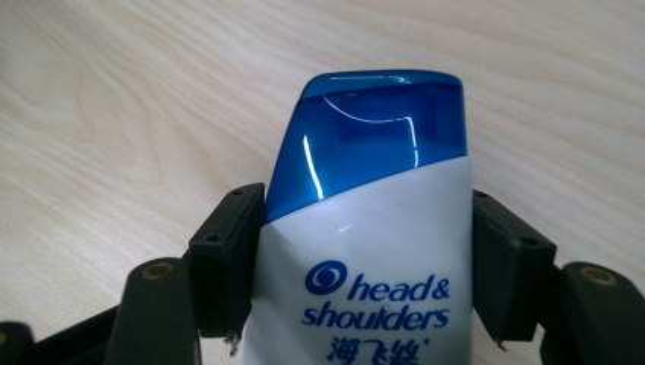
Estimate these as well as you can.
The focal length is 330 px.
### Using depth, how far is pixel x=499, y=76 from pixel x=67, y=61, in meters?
approx 0.189 m

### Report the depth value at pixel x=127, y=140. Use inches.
5.5 in.

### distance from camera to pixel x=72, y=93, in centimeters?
I'd estimate 14.6 cm.

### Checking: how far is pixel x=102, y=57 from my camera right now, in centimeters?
About 14.8 cm.

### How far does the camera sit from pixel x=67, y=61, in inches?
5.9 in from the camera.

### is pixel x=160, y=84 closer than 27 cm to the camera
Yes.

